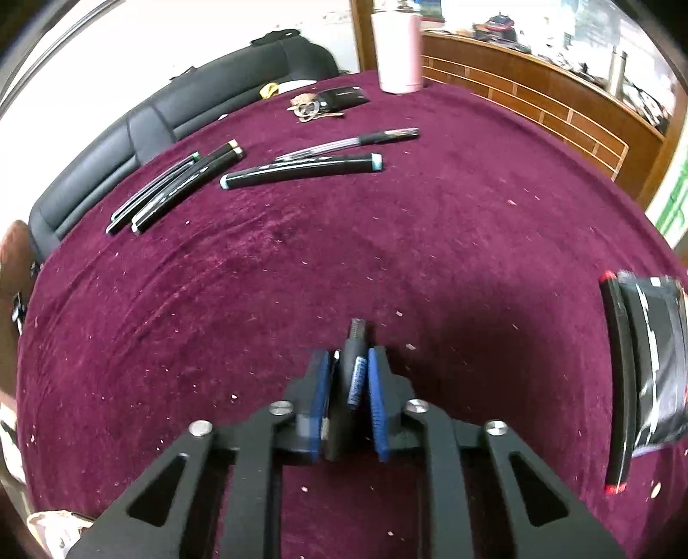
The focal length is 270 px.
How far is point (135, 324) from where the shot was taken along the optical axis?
6.10 inches

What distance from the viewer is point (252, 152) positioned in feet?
0.83

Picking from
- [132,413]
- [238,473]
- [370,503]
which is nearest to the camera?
[238,473]

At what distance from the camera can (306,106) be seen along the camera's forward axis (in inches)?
11.16

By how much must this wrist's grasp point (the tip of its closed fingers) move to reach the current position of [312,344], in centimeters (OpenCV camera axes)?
(-1.6, -0.8, 0.2)

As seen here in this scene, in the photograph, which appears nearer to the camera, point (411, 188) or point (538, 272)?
point (538, 272)

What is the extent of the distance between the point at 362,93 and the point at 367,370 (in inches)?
14.21

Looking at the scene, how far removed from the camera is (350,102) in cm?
28.9

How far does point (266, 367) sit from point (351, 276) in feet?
0.23

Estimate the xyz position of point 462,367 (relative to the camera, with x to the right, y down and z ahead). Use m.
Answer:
(0.057, 0.037, 0.116)

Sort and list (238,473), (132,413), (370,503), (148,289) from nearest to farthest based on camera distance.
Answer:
(238,473)
(370,503)
(132,413)
(148,289)

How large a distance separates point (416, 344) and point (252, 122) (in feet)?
1.19

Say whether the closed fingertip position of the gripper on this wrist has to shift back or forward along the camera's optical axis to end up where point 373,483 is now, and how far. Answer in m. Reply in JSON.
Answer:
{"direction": "back", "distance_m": 0.037}

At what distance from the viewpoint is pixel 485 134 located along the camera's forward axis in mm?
227

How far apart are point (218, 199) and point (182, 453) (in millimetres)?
220

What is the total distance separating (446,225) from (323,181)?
10.5cm

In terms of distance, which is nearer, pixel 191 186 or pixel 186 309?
pixel 186 309

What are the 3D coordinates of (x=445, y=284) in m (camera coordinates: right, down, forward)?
(0.056, -0.004, 0.141)

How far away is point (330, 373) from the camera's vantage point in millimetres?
110

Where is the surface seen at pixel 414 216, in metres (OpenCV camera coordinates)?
(0.047, -0.050, 0.170)

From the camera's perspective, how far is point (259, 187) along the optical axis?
21.3 cm

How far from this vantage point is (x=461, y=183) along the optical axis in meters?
0.18

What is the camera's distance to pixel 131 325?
0.15 m

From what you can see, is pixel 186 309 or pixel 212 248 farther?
pixel 212 248

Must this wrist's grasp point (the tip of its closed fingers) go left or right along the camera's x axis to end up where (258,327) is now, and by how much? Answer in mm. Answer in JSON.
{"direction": "left", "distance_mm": 48}

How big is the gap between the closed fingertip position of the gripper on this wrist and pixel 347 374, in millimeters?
21

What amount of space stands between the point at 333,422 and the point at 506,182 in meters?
0.22
